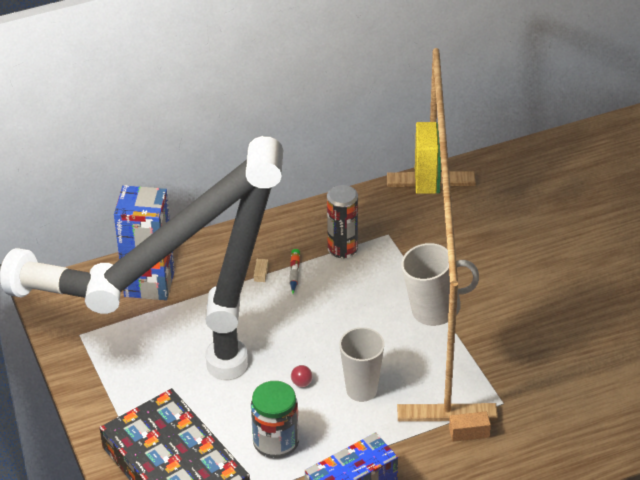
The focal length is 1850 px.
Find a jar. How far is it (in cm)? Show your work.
Position in the image: (275, 419)
Opposite edges: (275, 380), (275, 457)
Apparent size = 457 - 380 = 77 px
True size ≈ 12.5 cm
Depth = focal length × true size / apparent size = 1850 × 12.5 / 77 = 300.3 cm
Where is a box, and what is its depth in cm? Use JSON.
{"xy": [136, 226], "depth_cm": 306.0}
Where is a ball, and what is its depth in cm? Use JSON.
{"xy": [301, 375], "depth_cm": 300.7}
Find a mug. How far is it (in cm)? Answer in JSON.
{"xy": [432, 282], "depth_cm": 281.3}
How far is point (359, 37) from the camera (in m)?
3.364
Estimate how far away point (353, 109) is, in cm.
347.9
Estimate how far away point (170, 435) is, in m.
2.895
